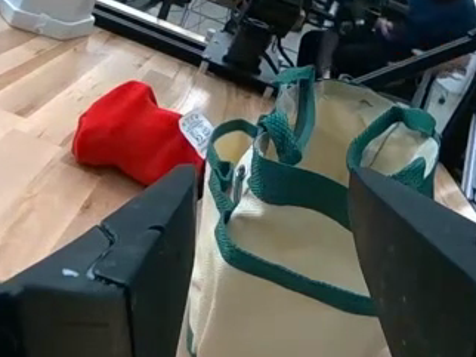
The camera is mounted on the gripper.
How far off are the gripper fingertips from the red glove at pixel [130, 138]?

30.1 cm

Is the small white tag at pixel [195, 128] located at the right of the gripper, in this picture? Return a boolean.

false

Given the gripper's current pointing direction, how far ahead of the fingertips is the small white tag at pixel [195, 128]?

26.5 cm

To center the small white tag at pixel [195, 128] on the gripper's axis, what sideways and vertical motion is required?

left 3.9 cm, then down 9.0 cm

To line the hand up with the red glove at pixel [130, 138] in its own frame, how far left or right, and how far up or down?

left 9.3 cm, then down 10.0 cm

